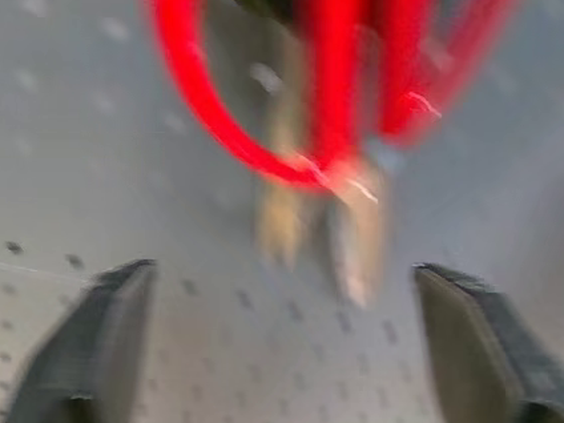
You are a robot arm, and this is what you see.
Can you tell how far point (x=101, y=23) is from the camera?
161 millimetres
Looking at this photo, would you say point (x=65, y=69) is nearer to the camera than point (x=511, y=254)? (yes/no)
yes
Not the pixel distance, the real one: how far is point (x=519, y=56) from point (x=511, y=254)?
91 millimetres
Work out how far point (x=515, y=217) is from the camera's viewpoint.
223 millimetres
